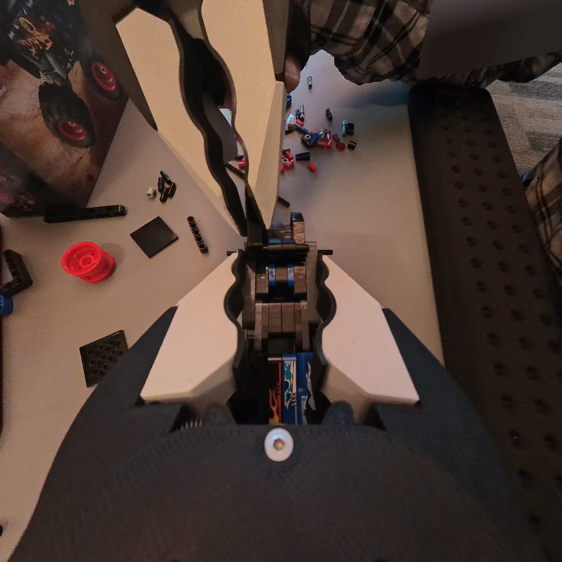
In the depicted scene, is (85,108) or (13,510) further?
(85,108)

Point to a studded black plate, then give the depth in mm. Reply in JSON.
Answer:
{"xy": [103, 357], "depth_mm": 184}

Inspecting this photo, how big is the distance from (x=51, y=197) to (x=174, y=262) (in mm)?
120

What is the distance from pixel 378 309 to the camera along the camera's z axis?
9.1 centimetres

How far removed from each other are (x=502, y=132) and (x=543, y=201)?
10.5 cm

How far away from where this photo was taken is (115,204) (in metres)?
0.238

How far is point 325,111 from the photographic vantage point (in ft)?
0.976

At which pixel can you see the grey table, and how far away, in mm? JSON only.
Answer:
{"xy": [359, 243], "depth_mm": 230}

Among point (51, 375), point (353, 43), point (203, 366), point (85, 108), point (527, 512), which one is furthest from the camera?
point (85, 108)

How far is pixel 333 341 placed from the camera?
7.8 centimetres

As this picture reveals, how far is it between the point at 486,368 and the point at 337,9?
0.293m

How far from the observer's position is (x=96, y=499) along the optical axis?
0.138ft

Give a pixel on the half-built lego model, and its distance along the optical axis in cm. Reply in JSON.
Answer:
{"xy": [281, 299], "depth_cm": 15.1}

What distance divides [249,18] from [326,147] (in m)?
0.202

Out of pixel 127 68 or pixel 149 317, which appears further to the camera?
pixel 149 317

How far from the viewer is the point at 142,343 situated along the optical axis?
0.252 feet

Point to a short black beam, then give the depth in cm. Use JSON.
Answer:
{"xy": [197, 234], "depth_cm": 21.9}

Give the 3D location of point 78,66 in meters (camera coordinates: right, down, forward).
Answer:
(-0.188, -0.200, 0.219)

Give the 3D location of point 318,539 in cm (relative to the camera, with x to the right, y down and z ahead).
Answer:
(0.6, 4.2, 3.8)

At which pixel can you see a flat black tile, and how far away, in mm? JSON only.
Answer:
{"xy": [153, 236], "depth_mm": 223}

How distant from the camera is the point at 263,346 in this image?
138 mm

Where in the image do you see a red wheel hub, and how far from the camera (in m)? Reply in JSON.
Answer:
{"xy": [87, 266], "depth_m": 0.198}

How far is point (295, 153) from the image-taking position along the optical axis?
0.271m
